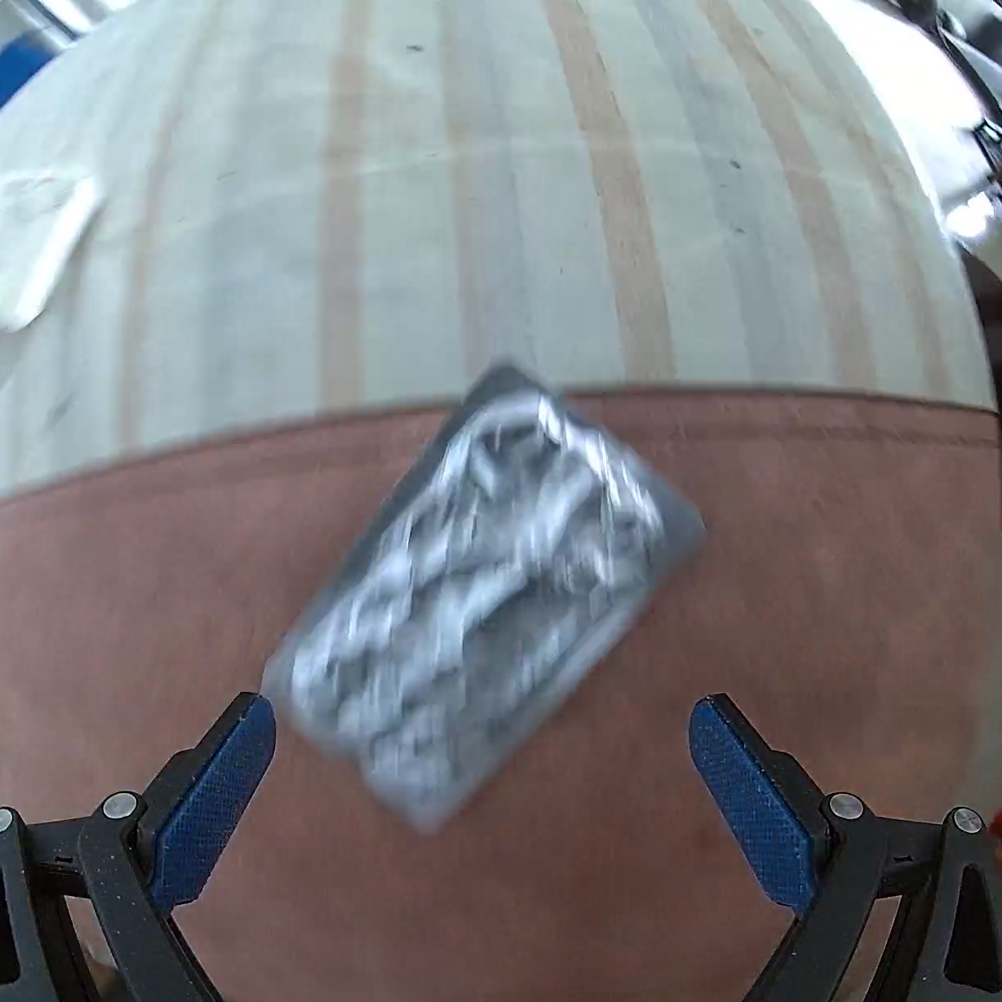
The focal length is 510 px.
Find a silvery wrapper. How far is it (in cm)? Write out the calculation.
Location: (523, 543)
Endpoints: (376, 518), (577, 683)
Span in the image = sqrt((577 - 376)^2 + (683 - 518)^2) = 260 px
Actual span: about 6.3 cm
Distance = focal length * actual span / span in the image = 510 * 6.3 / 260 = 12.4 cm
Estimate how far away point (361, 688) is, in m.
0.12
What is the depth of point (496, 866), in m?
0.13
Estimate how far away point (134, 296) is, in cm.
12.2
